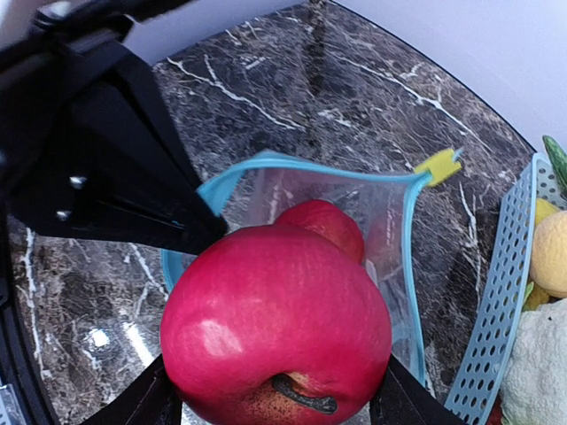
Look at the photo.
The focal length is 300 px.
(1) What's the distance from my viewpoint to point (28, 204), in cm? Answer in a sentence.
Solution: Seen from the camera, point (28, 204) lies at a depth of 8.0 cm.
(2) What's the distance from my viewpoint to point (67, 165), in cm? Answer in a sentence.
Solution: Seen from the camera, point (67, 165) lies at a depth of 7.3 cm.
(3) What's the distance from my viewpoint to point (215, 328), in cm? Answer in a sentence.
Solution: Seen from the camera, point (215, 328) lies at a depth of 6.5 cm.
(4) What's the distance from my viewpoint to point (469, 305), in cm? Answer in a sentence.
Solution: Seen from the camera, point (469, 305) lies at a depth of 25.3 cm.
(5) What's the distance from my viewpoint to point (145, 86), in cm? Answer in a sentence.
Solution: Seen from the camera, point (145, 86) lies at a depth of 9.2 cm.
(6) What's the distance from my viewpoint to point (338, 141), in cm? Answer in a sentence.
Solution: Seen from the camera, point (338, 141) lies at a depth of 34.8 cm.
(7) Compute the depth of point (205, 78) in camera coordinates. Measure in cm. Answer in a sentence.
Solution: In camera coordinates, point (205, 78) has a depth of 41.6 cm.
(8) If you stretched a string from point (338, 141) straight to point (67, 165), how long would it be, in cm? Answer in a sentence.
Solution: distance from point (338, 141) to point (67, 165) is roughly 31.5 cm
